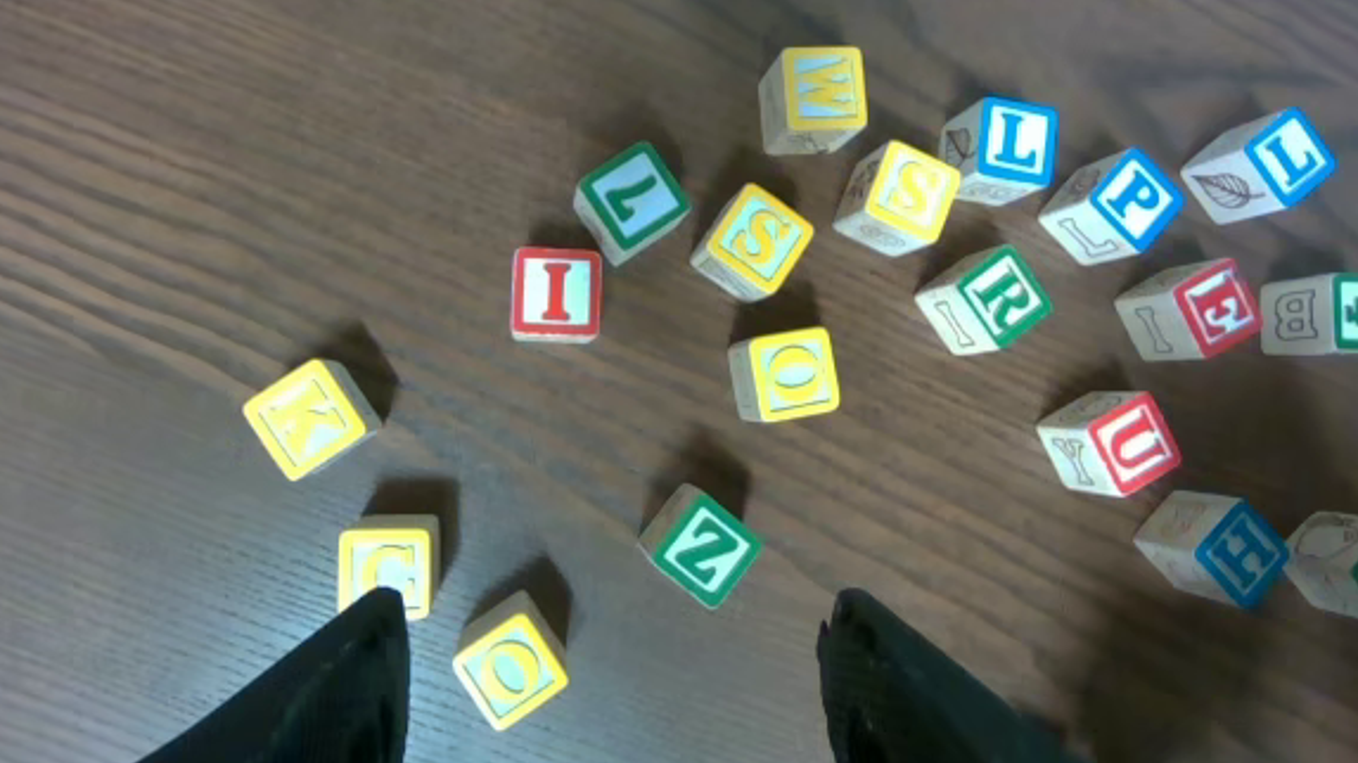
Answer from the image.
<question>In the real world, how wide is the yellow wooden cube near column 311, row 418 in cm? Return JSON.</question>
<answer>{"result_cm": 3.5}</answer>
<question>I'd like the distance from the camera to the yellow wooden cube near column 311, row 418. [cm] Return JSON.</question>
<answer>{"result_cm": 25.3}</answer>
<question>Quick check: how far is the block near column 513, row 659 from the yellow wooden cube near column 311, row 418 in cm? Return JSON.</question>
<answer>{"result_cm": 10.4}</answer>
